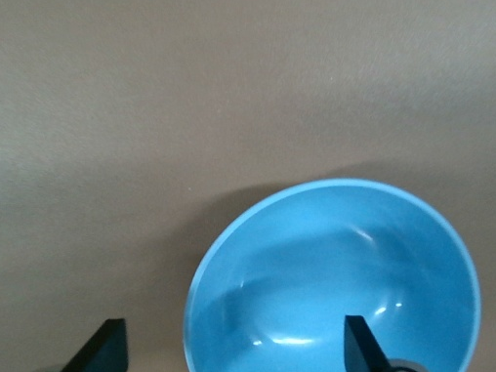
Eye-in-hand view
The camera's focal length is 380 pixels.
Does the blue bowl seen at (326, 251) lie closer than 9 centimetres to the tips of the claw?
Yes

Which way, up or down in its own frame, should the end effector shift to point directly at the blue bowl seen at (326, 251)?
Up

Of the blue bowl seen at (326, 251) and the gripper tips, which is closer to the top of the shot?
The blue bowl seen at (326, 251)

